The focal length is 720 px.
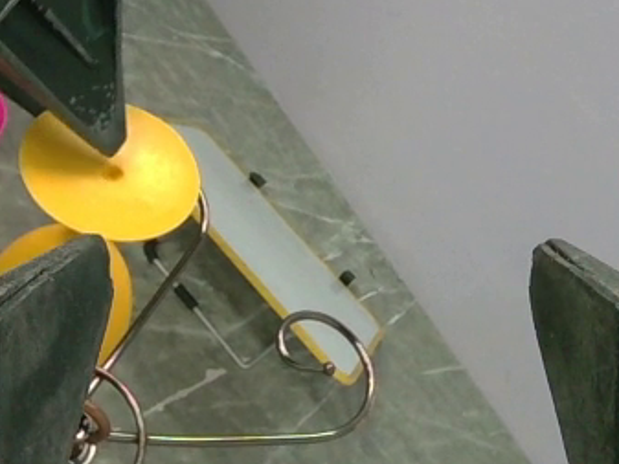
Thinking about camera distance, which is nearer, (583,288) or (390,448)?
(583,288)

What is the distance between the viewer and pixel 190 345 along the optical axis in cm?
67.7

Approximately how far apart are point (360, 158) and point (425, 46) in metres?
0.166

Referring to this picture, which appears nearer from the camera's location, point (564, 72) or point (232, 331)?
point (564, 72)

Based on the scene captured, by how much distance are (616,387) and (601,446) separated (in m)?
0.013

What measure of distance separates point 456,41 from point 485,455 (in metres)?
0.441

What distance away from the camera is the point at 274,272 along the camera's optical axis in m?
0.624

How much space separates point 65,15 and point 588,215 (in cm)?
54.9

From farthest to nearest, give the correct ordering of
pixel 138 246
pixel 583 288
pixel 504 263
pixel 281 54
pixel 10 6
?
pixel 281 54
pixel 504 263
pixel 138 246
pixel 10 6
pixel 583 288

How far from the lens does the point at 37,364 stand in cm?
12.0

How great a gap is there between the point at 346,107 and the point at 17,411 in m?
0.769

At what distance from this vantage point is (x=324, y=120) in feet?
2.907

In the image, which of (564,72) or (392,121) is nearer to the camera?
(564,72)

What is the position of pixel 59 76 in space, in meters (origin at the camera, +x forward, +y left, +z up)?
(0.284, 0.098, 0.062)

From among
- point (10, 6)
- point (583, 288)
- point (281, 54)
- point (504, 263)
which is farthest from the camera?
point (281, 54)

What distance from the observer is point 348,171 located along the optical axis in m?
0.884

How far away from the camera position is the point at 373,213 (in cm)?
87.4

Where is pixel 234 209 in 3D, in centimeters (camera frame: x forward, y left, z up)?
(66.9, 6.8, 2.1)

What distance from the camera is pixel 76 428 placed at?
140mm

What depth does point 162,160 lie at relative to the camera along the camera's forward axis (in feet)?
1.058

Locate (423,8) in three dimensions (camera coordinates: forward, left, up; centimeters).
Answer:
(74.5, -12.1, 23.8)

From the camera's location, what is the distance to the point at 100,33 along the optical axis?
0.289m

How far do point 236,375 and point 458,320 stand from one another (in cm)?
27.9
